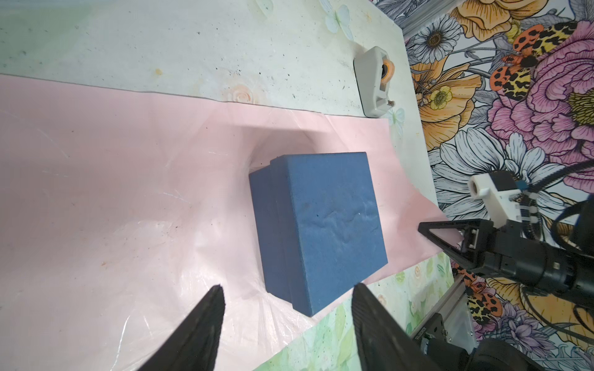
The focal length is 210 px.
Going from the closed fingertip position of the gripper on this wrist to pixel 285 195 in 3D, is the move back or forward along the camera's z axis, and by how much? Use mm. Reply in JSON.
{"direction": "forward", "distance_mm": 94}

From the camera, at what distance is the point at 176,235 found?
0.189 m

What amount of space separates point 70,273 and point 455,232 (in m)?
0.443

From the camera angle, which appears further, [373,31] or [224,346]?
[373,31]

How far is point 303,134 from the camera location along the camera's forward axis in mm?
308

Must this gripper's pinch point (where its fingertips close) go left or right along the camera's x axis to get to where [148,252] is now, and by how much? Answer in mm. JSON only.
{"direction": "left", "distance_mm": 118}

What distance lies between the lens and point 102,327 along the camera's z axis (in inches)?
5.99

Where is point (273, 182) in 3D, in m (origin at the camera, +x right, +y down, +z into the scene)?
(-0.015, 0.004, 0.201)

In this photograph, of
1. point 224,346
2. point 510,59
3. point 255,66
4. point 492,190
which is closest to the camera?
point 224,346

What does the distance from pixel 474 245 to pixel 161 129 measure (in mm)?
415

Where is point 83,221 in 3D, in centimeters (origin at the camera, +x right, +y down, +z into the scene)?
(-15.3, 3.0, 15.5)

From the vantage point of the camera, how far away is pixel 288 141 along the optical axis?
11.34 inches

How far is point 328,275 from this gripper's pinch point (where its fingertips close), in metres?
0.109

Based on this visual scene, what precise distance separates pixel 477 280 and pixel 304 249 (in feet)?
2.240

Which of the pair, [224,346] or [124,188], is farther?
[224,346]

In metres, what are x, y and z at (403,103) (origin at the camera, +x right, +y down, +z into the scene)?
(0.304, -0.187, 0.554)

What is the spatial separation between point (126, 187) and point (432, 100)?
2.579ft

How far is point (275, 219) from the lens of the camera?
20.5 cm

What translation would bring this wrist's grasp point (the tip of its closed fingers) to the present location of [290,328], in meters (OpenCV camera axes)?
(0.001, 0.112, 0.148)

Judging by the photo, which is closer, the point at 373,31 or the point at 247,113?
the point at 247,113

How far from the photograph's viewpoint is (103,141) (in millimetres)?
170

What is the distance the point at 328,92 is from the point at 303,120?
8.7 cm

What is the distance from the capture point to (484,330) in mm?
573

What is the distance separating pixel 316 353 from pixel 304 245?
0.170 m

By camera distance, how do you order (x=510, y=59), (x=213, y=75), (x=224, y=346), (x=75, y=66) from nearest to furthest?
(x=75, y=66), (x=224, y=346), (x=213, y=75), (x=510, y=59)

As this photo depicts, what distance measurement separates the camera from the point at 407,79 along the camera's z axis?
59.7cm

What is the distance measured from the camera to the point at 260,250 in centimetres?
23.6
